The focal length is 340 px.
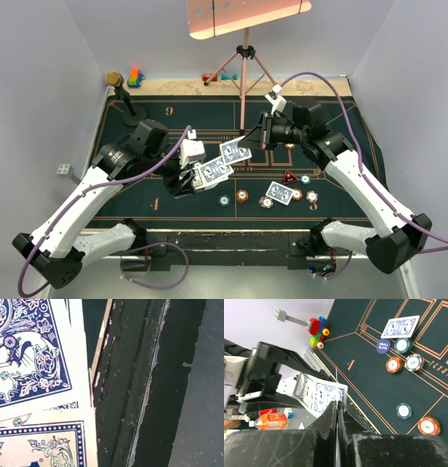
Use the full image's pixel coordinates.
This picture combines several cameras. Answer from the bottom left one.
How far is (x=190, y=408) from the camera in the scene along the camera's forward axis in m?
0.430

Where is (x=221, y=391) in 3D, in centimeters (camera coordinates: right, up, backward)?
(13.0, -1.2, -44.9)

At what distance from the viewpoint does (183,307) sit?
0.443 meters

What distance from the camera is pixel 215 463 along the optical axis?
434 mm

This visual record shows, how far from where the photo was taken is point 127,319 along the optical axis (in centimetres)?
41.6

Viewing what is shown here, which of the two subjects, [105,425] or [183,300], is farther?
[183,300]

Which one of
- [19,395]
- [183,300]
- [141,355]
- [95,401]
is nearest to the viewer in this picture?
[19,395]

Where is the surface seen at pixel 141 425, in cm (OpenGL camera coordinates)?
(3.3, -5.0, -40.4)

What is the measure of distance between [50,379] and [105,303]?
29.4 cm

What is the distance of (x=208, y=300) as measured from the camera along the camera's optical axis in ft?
1.500

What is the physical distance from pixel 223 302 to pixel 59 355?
0.377m

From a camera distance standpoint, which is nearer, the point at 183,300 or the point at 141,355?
the point at 141,355

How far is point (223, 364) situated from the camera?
45.4 centimetres

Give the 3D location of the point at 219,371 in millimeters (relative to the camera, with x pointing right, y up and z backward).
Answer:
(128, 12, -451)

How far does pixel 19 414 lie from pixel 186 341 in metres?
0.344

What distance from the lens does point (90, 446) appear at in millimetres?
131

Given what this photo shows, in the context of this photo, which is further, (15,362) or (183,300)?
(183,300)

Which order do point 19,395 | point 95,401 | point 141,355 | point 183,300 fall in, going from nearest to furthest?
point 19,395, point 95,401, point 141,355, point 183,300

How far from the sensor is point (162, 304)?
434 millimetres

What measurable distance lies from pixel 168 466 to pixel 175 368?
0.384ft

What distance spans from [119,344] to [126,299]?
0.179 ft

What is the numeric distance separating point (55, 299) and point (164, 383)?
0.301 meters

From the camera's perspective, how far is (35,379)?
0.414 ft
